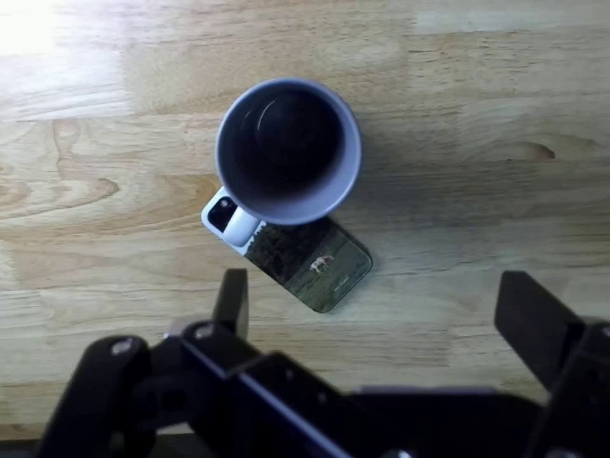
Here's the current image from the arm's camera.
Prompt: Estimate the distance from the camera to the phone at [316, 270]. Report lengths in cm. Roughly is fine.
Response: 42

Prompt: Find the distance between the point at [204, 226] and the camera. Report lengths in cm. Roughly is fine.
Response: 41

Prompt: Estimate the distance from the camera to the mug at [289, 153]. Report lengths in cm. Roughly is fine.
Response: 39

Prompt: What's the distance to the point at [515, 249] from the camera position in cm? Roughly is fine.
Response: 43

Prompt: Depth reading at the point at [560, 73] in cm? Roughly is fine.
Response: 38

